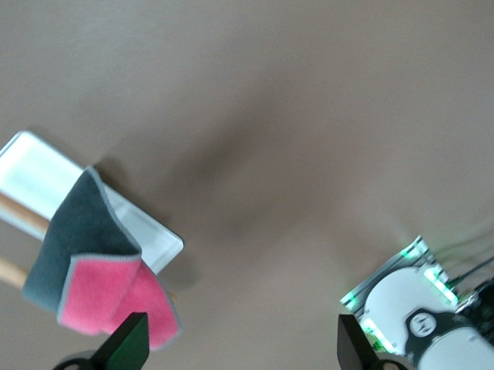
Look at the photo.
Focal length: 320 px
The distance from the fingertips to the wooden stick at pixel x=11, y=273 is 228 millimeters.
